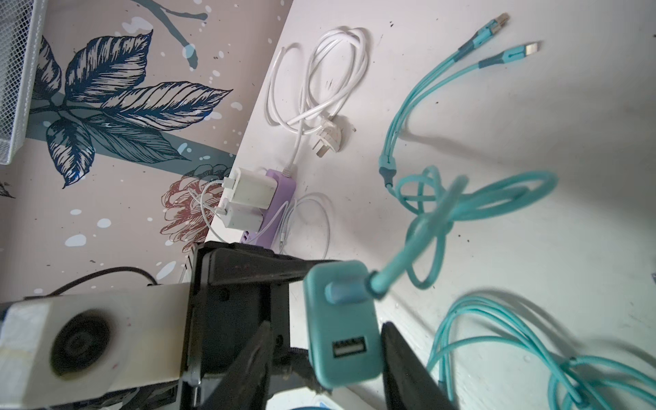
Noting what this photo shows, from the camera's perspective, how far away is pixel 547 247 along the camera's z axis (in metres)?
0.161

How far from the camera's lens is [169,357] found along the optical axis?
131 mm

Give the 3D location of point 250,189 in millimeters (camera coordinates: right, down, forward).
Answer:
(-110, -16, 329)

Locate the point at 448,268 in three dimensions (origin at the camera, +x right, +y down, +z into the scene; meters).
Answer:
(0.107, 0.055, 0.203)

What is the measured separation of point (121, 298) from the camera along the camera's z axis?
101 mm

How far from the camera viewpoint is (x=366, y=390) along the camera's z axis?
237 mm

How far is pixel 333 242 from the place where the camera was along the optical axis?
299 millimetres

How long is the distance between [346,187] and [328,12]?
0.967ft

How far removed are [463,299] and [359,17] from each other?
35.9cm

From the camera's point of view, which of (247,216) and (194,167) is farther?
(194,167)

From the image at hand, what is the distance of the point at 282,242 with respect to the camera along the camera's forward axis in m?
0.372

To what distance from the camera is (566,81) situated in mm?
168

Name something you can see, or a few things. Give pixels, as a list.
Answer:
- teal cable (443,209)

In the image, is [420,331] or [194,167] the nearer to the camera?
[420,331]

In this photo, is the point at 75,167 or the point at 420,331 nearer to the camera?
the point at 420,331

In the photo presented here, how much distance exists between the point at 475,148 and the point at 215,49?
54.3cm

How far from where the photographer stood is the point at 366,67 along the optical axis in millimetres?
304

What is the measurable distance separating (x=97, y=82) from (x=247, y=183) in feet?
1.221
